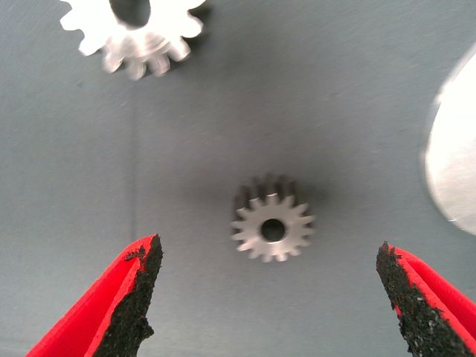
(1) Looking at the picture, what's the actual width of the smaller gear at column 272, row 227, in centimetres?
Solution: 3.7 cm
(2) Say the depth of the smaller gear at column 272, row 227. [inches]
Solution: 6.1 in
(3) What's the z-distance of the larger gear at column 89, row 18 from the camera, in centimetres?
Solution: 10.3 cm
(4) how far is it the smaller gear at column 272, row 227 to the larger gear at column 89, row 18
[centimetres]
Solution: 12.1 cm
